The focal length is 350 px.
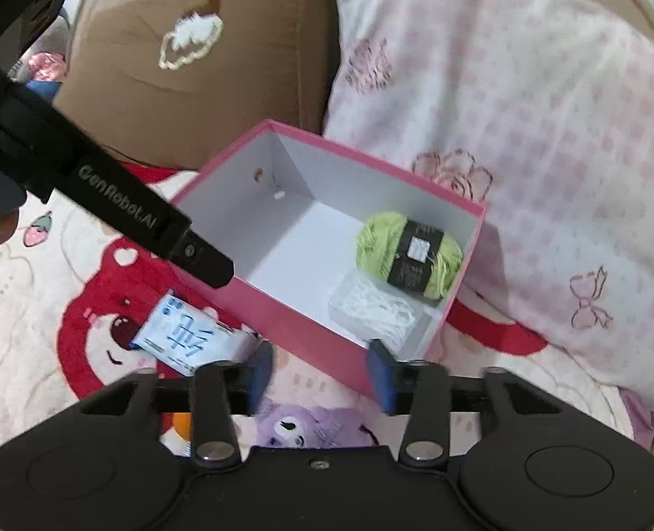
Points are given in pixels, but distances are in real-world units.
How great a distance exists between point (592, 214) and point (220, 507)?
0.397m

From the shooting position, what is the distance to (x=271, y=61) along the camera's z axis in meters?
0.396

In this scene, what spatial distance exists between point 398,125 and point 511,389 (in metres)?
0.356

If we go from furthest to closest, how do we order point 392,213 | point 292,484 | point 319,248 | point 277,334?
point 319,248 > point 392,213 > point 277,334 > point 292,484

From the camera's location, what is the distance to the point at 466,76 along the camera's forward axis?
309 millimetres

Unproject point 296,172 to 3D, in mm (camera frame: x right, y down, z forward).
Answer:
(-40, -124, 458)

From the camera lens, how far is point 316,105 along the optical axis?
0.451m

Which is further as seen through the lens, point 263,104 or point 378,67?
point 263,104

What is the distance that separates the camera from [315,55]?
410 mm

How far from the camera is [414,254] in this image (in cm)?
35.4

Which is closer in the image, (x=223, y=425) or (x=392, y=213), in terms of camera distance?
(x=223, y=425)

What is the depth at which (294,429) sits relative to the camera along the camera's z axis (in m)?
0.279

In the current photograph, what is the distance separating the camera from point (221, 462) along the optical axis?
53 mm

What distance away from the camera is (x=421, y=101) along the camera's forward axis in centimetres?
34.7

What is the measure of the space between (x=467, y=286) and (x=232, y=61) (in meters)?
0.421

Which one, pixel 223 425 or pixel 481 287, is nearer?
pixel 223 425

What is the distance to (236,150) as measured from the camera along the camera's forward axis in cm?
38.7

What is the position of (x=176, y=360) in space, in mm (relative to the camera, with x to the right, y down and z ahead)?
(-153, 96, 328)

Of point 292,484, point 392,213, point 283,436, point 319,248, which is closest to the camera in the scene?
point 292,484

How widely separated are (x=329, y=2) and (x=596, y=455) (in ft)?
1.675

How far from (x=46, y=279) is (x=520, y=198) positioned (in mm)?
617

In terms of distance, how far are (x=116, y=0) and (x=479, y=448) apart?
971 millimetres

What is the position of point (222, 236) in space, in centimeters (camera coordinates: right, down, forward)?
(-13.4, -3.8, 43.9)
